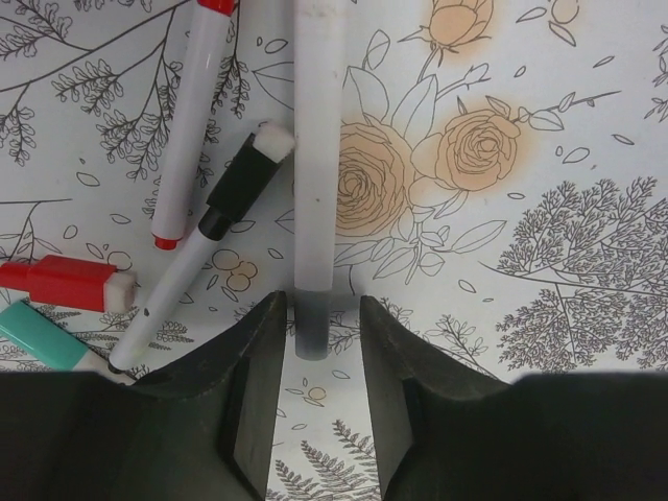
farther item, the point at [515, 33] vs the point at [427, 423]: The point at [515, 33]
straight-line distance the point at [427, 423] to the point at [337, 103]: 8.6 centimetres
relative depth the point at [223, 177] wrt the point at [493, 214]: -2.3 centimetres
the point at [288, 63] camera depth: 11.6 centimetres
